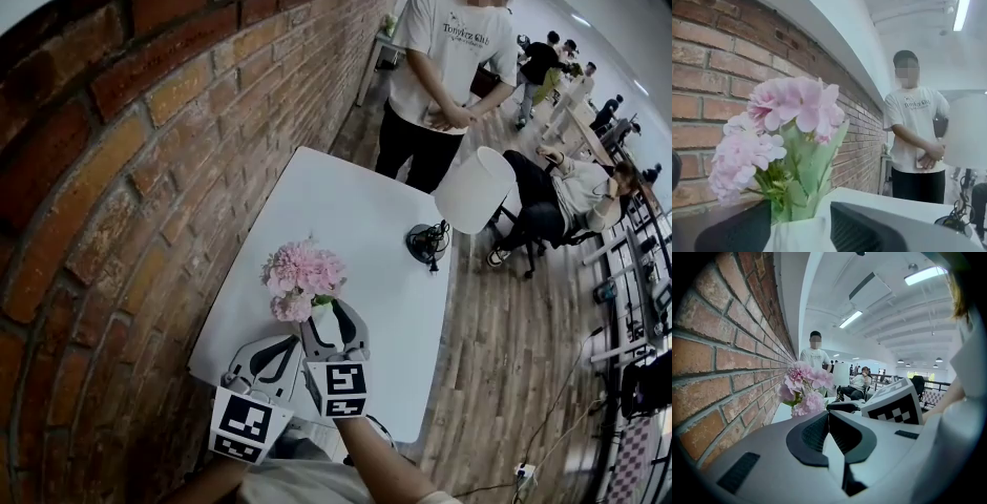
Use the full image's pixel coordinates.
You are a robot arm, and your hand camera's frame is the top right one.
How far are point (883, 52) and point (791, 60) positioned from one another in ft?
7.448

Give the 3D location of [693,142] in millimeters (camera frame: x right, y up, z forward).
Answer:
(-256, -25, 166)

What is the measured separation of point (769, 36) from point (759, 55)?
0.294ft

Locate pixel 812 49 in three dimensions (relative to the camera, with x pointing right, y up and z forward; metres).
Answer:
(-0.062, 0.336, 0.533)

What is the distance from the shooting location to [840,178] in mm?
695

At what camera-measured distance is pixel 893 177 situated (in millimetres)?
860

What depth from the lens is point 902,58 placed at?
87.7cm

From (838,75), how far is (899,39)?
250.1 centimetres

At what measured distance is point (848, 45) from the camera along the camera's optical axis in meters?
0.541

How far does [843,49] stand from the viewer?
567 mm

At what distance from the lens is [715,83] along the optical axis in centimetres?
21.1

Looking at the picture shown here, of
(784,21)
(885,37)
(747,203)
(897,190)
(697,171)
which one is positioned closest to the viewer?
(697,171)

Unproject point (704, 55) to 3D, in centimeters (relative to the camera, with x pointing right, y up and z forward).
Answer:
(-25.6, 16.5, 18.7)

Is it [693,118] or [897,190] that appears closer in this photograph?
[693,118]

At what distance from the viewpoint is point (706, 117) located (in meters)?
0.192

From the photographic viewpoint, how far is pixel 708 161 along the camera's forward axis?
0.186 metres

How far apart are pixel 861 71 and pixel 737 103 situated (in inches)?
28.04

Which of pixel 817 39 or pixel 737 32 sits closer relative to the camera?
pixel 737 32

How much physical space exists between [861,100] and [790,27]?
2.501ft

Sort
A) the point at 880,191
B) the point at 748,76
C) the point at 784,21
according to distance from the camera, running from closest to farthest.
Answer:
1. the point at 748,76
2. the point at 784,21
3. the point at 880,191

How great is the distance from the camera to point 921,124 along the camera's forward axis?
793 millimetres

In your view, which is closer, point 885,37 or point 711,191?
point 711,191

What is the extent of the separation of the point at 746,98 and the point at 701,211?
0.282 meters
